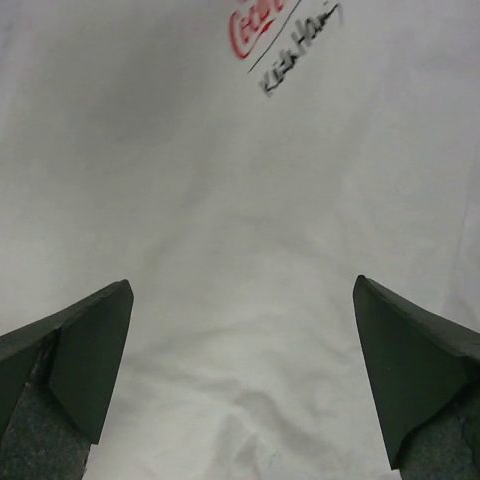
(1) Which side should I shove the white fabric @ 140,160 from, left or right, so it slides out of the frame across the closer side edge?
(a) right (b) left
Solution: a
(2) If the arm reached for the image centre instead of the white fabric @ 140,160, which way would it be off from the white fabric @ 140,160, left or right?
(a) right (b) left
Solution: a
